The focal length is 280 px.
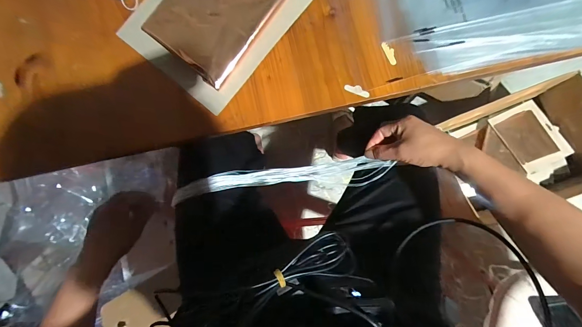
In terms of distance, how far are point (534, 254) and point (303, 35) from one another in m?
0.342

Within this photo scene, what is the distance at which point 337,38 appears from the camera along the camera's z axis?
31.6 centimetres

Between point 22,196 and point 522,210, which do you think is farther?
point 22,196

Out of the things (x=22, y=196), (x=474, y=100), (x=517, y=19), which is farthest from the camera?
(x=474, y=100)

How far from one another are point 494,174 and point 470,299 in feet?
2.529

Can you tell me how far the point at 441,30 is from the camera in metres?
0.302

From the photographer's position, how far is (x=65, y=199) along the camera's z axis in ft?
2.662

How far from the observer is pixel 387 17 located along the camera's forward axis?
12.30 inches

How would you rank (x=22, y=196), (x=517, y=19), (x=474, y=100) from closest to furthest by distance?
1. (x=517, y=19)
2. (x=22, y=196)
3. (x=474, y=100)

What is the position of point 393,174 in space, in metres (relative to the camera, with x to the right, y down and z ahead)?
(0.170, 0.018, 0.469)

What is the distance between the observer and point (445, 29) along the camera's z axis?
0.301 m

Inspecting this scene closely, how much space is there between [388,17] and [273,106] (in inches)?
6.28

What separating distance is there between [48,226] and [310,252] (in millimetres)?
852

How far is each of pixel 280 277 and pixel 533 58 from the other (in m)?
0.345

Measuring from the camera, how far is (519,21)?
29.2cm

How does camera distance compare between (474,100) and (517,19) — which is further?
(474,100)

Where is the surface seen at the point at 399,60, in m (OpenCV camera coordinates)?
(0.118, -0.111, 0.308)

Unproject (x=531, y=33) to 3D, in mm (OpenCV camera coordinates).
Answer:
(247, -134, 292)

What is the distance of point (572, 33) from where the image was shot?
286 millimetres

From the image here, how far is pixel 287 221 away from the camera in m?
0.962

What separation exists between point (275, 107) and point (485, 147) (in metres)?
0.838

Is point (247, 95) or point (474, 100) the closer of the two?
point (247, 95)

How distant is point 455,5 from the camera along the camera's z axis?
30.0cm
